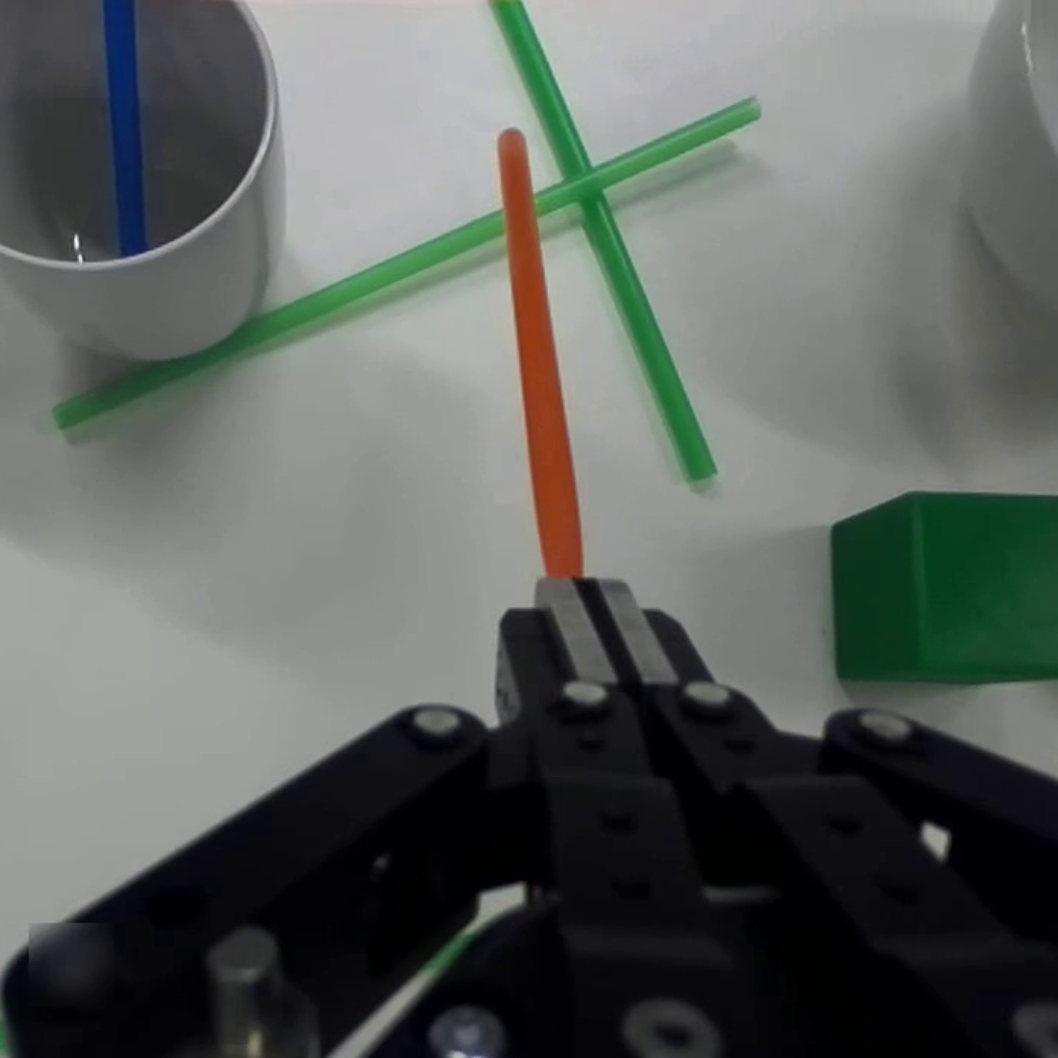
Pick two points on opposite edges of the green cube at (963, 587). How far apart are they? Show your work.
True size ≈ 5.1 cm
Edge pixels: (963, 494), (963, 682)
Size in pixels = 682 - 494 = 188 px
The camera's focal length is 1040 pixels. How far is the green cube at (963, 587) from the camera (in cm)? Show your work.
Depth = focal length * true size / size in pixels = 1040 * 5.1 / 188 = 28.2 cm
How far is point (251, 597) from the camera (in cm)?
32.9
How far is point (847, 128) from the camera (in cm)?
35.5
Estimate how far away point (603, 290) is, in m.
0.345
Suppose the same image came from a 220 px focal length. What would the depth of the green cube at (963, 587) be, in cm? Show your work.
Depth = focal length * true size / size in pixels = 220 * 5.1 / 188 = 6.0 cm
